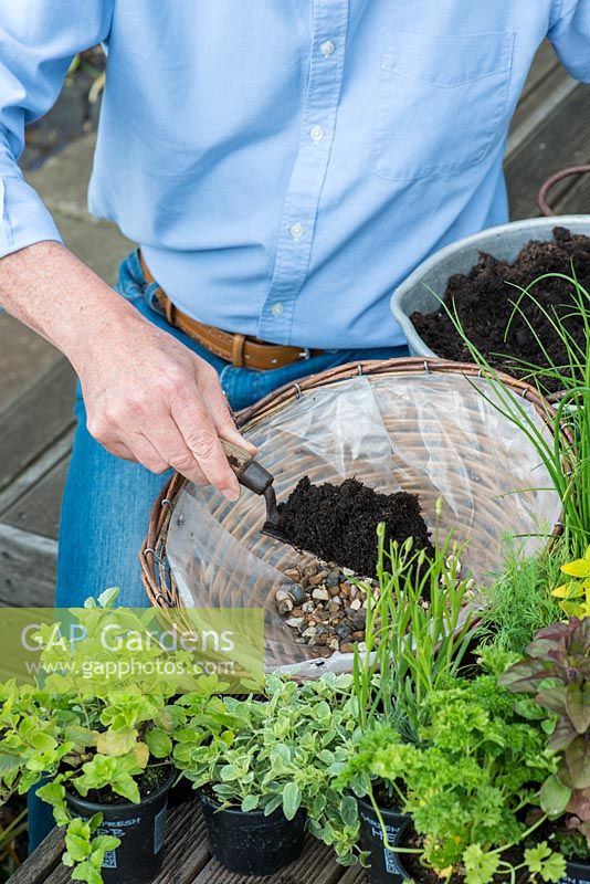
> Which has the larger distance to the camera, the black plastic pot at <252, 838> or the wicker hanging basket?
The wicker hanging basket.
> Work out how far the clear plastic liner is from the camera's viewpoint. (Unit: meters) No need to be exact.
1.7 meters.
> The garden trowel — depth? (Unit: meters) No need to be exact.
1.5 meters.
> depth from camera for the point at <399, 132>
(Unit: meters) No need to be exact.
1.7 meters.
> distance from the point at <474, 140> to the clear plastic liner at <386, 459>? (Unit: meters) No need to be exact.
0.4 meters.
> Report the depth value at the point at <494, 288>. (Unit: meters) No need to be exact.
1.7 meters.
